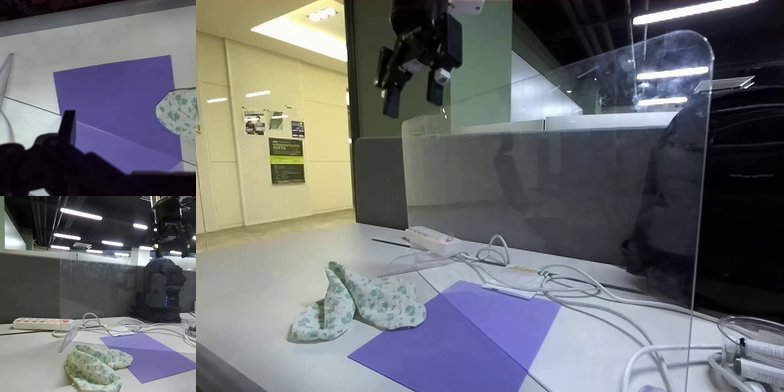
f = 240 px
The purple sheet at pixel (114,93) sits 52.8 centimeters from the camera.
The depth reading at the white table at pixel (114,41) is 51.2 centimeters.
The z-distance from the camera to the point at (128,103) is 52.9 centimeters.
